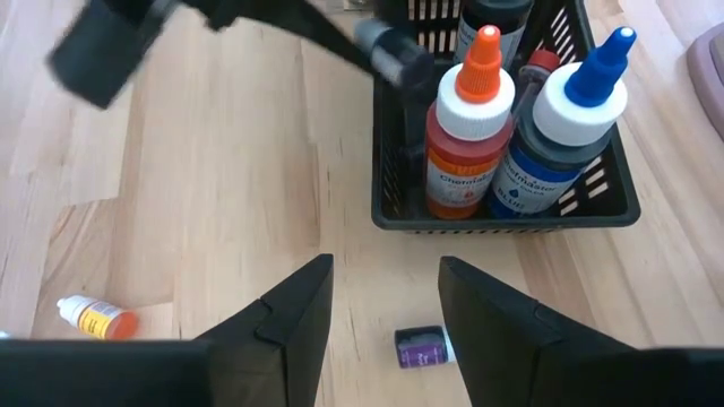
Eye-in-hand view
Question: Toward which side of the frame must the blue-capped bottle @ (571, 124) be moved to get to the small purple bottle @ (421, 346)? Say left or right.
Answer: Left.

Question: Which way, up or down in the image, would the blue-capped bottle @ (571, 124) have to slide to end up at the small purple bottle @ (421, 346)?
Answer: Down.

Question: To place the small purple bottle @ (421, 346) at the orange-capped bottle @ (466, 124), would a person move it down or up in the picture?
Answer: Up.

Question: Tell me: right or left, which direction moves the gripper toward the orange-capped bottle @ (466, 124)?
Answer: Right.

